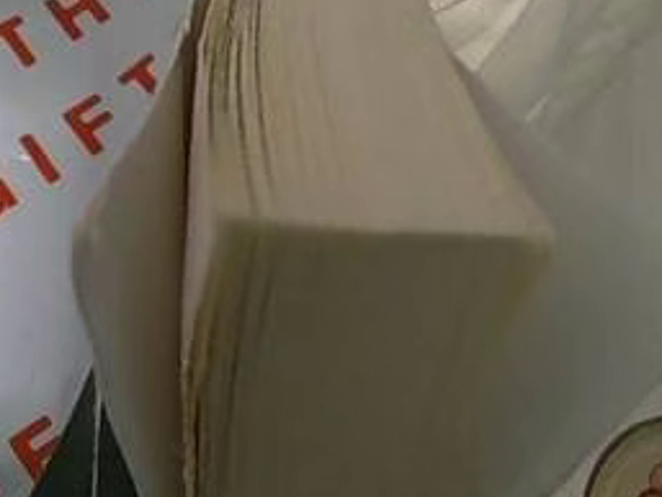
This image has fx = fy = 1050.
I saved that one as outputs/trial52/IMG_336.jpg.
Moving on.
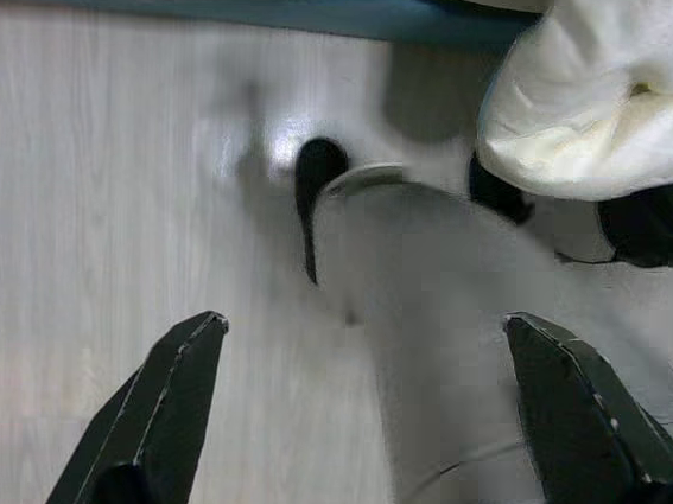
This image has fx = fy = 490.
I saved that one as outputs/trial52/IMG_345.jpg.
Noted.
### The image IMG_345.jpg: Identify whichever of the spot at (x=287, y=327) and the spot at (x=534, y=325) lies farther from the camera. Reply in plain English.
The farther one is the spot at (x=287, y=327).

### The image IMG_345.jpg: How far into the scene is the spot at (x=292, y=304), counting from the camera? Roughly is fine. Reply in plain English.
The camera is 65 cm from the spot at (x=292, y=304).

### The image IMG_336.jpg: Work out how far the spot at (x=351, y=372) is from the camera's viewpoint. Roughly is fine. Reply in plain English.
It's about 6 cm away.

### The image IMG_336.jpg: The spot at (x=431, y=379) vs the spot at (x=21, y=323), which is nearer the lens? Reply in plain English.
That would be the spot at (x=431, y=379).

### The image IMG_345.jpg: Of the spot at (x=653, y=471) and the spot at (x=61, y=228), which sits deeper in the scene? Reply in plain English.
The spot at (x=61, y=228) is the farther one.

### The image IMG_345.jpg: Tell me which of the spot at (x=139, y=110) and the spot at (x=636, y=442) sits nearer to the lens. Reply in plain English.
The spot at (x=636, y=442) is nearer.

